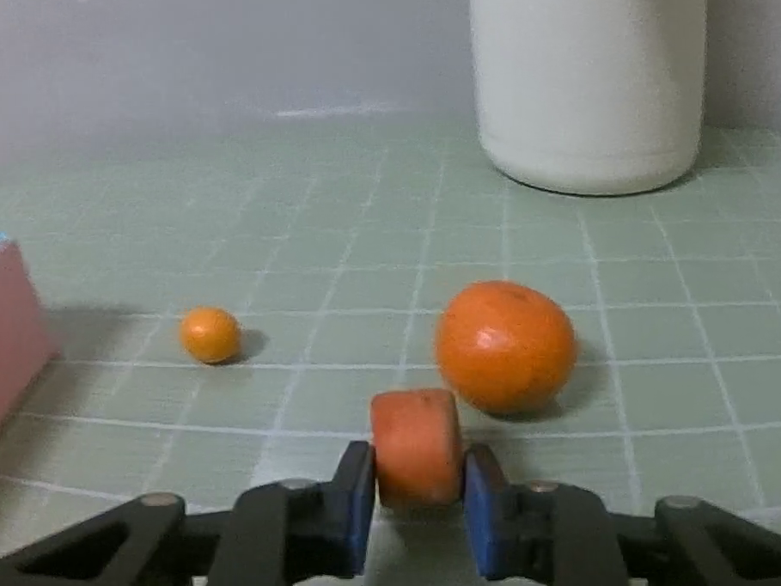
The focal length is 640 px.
For the squat orange-red fruit at (503, 340), the width is 0.041 m.
Along the camera's viewing axis, the tiny orange at (208, 332) is 0.228 m out.
